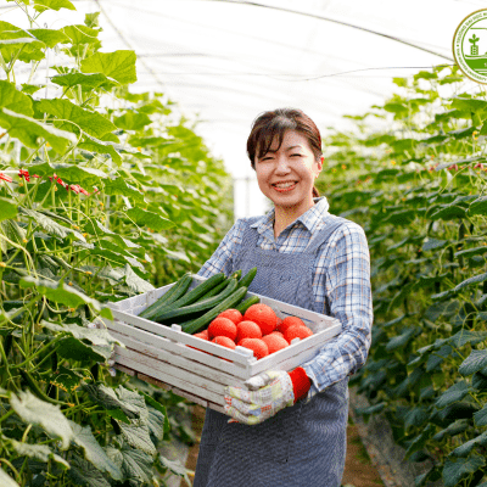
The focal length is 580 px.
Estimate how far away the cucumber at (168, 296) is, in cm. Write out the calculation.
Edges: (143, 318), (191, 276)
Actual size ≈ 22.1 cm
Apparent size = √((191 - 143)² + (318 - 276)²) = 64 px
Depth = focal length × actual size / apparent size = 580 × 22.1 / 64 = 200.3 cm
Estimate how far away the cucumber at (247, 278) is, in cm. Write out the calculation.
Edges: (254, 266), (242, 286)
Actual size ≈ 8.4 cm
Apparent size = √((254 - 242)² + (286 - 266)²) = 23 px
Depth = focal length × actual size / apparent size = 580 × 8.4 / 23 = 211.8 cm
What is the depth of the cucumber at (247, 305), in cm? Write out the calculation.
Edges: (238, 310), (257, 295)
Actual size ≈ 8.2 cm
Apparent size = √((257 - 238)² + (310 - 295)²) = 24 px
Depth = focal length × actual size / apparent size = 580 × 8.2 / 24 = 198.2 cm
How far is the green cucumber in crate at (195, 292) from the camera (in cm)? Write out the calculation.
Edges: (175, 307), (224, 274)
Actual size ≈ 20.9 cm
Apparent size = √((224 - 175)² + (307 - 274)²) = 59 px
Depth = focal length × actual size / apparent size = 580 × 20.9 / 59 = 205.5 cm
